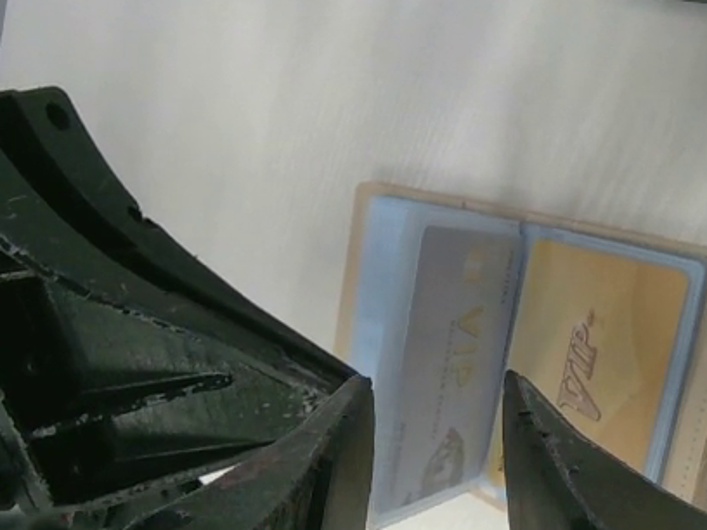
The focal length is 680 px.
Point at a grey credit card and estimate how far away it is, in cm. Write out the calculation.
Location: (465, 284)
Endpoints: (431, 495), (474, 233)
Span in the image = sqrt((474 - 431)**2 + (495 - 233)**2) = 266 px
Real span ~ 8.1 cm
Depth = focal length * real span / span in the image = 680 * 8.1 / 266 = 20.7 cm
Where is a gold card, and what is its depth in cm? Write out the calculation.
Location: (596, 328)
Endpoints: (513, 335), (668, 371)
Span in the image = sqrt((668 - 513)**2 + (371 - 335)**2) = 159 px
Real span ~ 5.3 cm
Depth = focal length * real span / span in the image = 680 * 5.3 / 159 = 22.7 cm
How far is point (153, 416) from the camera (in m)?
0.173
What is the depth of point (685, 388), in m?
0.199
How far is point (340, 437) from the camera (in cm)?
10.7
